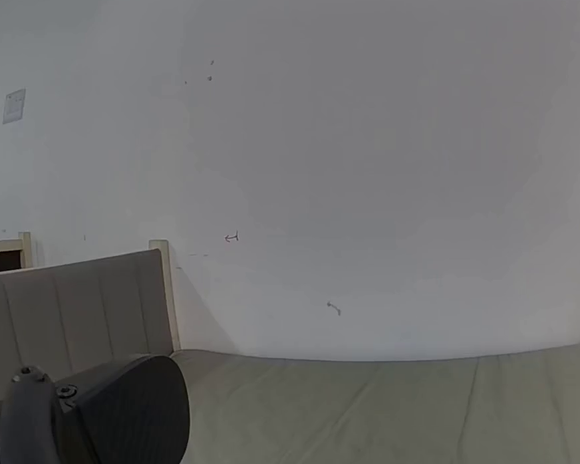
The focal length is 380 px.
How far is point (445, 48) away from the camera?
3.218ft

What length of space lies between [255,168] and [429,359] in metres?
0.813

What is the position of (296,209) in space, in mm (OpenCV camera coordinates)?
(21, -70, 1174)

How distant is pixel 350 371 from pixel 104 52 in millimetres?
1537

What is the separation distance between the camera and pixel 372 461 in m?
0.633

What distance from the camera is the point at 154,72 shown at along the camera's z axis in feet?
4.311

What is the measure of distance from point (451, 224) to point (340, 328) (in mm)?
471

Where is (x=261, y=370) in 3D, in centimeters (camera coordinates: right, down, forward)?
(-10.1, 42.0, 112.0)

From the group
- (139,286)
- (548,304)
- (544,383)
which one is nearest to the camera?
(544,383)

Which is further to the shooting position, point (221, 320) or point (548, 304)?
point (221, 320)

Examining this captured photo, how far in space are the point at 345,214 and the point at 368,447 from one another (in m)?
0.664

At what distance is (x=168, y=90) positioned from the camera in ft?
4.252

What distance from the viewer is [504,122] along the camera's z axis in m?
0.947

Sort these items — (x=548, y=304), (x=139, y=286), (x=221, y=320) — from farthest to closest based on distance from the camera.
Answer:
(x=221, y=320) > (x=139, y=286) > (x=548, y=304)

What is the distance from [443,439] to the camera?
2.157 feet

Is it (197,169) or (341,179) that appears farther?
(197,169)

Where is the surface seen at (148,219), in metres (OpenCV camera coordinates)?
(-0.523, -0.033, 1.355)

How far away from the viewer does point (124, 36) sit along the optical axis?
1.361 meters

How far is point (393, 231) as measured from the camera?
1.086m

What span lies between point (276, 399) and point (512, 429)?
565 mm

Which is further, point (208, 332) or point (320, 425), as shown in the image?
point (208, 332)

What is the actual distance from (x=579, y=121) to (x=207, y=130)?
3.991ft

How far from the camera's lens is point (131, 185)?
137.1 centimetres
